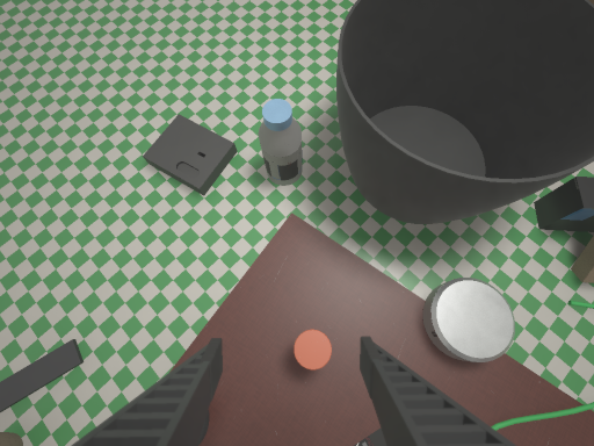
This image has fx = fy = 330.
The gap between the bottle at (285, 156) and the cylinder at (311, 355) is 18.5cm.
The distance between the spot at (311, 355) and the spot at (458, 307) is 16.2cm.
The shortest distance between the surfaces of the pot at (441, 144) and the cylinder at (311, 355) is 14.8cm.
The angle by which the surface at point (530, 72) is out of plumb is 9 degrees.
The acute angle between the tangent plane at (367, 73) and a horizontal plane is 79 degrees.
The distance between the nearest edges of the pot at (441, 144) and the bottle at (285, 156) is 4.2cm.
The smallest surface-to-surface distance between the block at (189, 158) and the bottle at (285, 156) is 4.8cm.
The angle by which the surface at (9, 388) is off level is 0 degrees.
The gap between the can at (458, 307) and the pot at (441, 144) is 6.2cm.
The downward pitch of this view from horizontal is 70 degrees.
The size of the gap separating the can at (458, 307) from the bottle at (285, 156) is 21.3cm.
